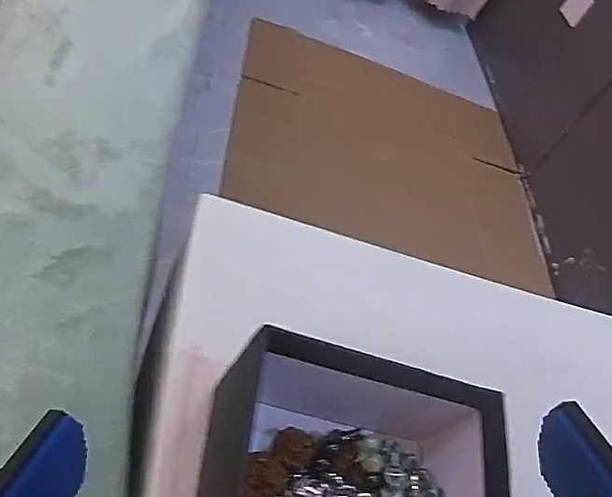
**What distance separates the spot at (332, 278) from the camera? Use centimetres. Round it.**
Looks like 30 cm.

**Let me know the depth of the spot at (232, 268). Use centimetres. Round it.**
The depth is 28 cm.

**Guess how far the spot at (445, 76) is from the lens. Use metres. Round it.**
About 1.47 m from the camera.

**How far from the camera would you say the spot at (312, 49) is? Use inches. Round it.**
50 in, roughly.

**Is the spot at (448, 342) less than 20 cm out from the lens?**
Nope.

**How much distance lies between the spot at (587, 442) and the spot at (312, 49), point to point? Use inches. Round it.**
Straight line: 51 in.

